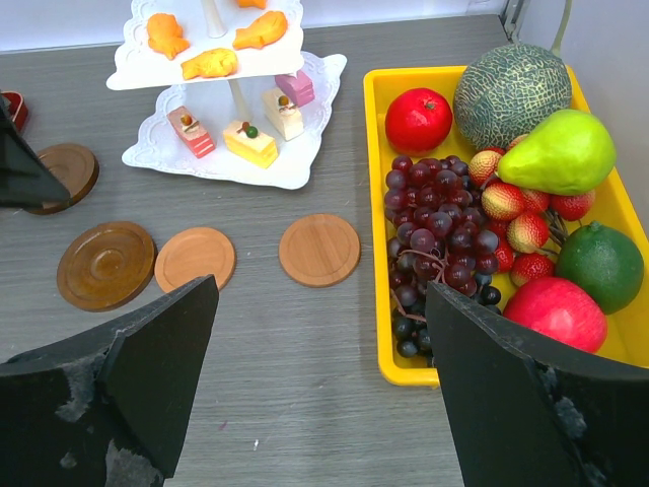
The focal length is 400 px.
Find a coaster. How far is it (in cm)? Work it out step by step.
Location: (320, 244)
Opposite edges: (279, 250), (359, 250)
Span in pixels = 359 - 279 = 80 px
True span: about 8.7 cm
Distance = focal length * true span / span in pixels = 400 * 8.7 / 80 = 43.5 cm
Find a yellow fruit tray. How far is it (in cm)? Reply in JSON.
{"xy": [627, 342], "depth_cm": 36.3}
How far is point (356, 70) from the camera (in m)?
0.584
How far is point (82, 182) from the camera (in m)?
0.499
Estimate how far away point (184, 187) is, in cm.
49.6
